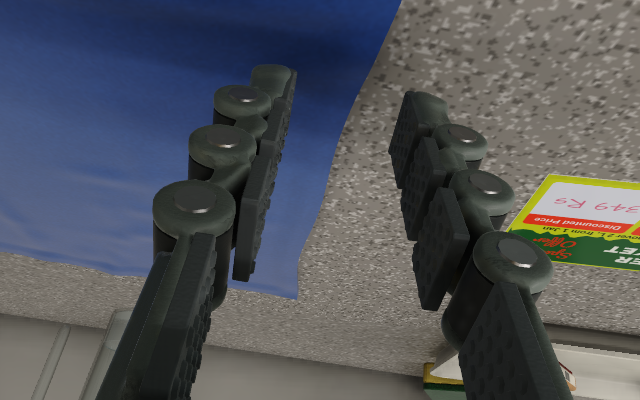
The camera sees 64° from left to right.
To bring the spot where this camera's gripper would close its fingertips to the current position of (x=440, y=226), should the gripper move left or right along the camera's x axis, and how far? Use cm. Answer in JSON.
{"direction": "right", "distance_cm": 1.8}

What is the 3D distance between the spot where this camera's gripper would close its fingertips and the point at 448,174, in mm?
37

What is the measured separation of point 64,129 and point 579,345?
41.1 cm

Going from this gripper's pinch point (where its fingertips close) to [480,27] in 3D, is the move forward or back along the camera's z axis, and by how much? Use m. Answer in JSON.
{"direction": "forward", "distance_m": 0.027}

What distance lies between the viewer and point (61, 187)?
12.36 inches

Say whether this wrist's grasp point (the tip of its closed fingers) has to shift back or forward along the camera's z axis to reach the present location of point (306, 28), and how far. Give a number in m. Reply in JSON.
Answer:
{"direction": "forward", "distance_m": 0.031}

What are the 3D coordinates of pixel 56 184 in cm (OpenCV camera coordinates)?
(-16.0, -0.9, 31.1)

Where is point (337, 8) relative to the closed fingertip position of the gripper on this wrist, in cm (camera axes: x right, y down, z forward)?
(-0.1, -4.6, 2.1)

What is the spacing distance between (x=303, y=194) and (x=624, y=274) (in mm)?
222

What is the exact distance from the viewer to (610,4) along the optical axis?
6.37 inches

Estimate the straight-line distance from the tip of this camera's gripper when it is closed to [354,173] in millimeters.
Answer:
119

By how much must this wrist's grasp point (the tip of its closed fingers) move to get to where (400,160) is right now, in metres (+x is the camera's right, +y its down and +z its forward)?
(0.016, 0.006, 0.002)

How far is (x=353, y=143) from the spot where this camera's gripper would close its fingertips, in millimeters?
96

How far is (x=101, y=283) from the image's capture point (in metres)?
0.496

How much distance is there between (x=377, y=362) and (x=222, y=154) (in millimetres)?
602

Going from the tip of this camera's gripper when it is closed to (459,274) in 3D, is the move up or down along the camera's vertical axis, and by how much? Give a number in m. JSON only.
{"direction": "down", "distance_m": 0.034}

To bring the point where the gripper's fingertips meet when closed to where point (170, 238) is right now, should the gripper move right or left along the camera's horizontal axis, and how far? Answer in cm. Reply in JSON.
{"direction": "left", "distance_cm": 3.3}

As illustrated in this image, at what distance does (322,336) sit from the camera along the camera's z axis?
576 millimetres

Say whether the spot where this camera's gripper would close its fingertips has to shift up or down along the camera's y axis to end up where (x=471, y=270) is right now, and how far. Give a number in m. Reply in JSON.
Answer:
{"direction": "down", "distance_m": 0.031}

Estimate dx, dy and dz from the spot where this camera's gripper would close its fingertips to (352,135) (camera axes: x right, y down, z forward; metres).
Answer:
(0.008, -0.013, 0.090)
